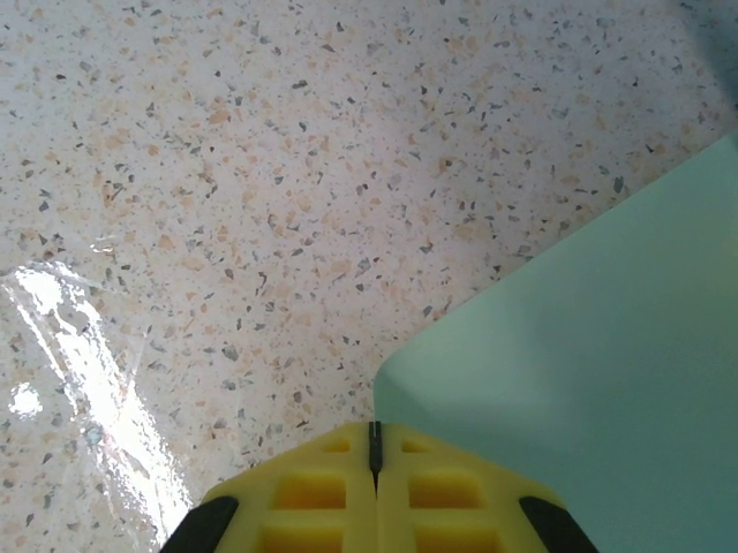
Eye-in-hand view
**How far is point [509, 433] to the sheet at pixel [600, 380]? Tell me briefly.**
Close to 2.9cm.

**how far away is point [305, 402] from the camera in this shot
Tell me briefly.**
Looks like 11.6cm.

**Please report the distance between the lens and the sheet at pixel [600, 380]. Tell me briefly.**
The camera is 12.0cm from the sheet at pixel [600, 380].

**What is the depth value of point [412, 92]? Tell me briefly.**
Maybe 13.1cm.

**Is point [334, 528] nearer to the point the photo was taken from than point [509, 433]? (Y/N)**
Y.

